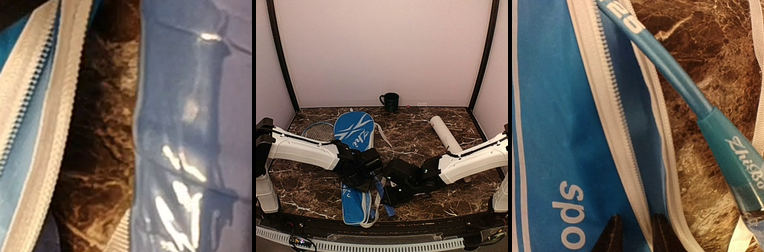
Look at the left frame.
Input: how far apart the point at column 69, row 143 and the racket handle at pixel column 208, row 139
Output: 7 centimetres
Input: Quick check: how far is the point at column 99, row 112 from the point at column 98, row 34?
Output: 2 centimetres
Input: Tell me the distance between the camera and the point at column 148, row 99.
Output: 8 centimetres
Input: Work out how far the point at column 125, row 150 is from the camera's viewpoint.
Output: 13 centimetres
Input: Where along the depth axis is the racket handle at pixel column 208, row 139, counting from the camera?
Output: 8 centimetres
